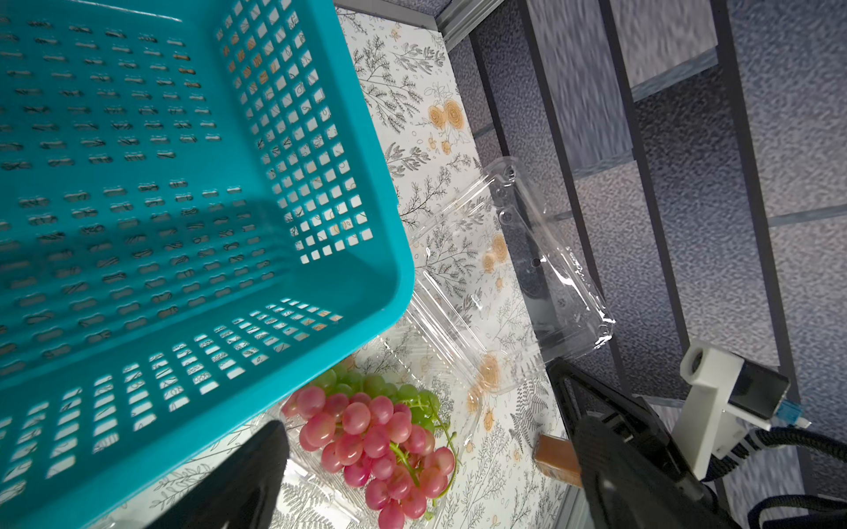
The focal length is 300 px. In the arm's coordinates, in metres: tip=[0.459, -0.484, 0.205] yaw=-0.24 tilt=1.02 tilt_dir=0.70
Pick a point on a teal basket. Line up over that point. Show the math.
Teal basket: at (207, 258)
Spot straight below the gripper: (261, 390)
Offset right in the picture: about -0.047 m
Offset up in the picture: about 0.082 m
Picture right, in the arm's axes = (cos(yaw), sin(yaw)) = (cos(-0.24), sin(-0.24)) = (0.971, -0.238)
Picture up, in the arm's axes = (-sin(yaw), cos(yaw)) = (0.238, 0.971)
Move = offset right * picture right + offset up * picture up = -0.047 * (0.971, -0.238) + 0.082 * (0.238, 0.971) = (-0.026, 0.091) m
Target = tip + move = (0.459, -0.484) + (-0.026, 0.091) = (0.433, -0.393) m
Distance to move = sqrt((-0.026)^2 + 0.091^2) = 0.095 m
Already lined up (within 0.02 m)? 0.095 >= 0.02, so no
